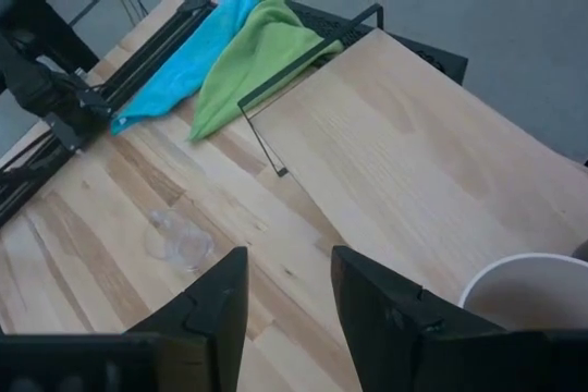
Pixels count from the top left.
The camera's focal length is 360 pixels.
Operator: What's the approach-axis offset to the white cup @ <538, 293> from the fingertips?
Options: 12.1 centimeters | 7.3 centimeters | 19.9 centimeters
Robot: 7.3 centimeters
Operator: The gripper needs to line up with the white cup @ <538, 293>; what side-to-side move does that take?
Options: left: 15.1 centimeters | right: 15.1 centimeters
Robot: right: 15.1 centimeters
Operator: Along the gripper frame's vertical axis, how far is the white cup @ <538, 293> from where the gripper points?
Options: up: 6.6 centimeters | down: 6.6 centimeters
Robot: down: 6.6 centimeters
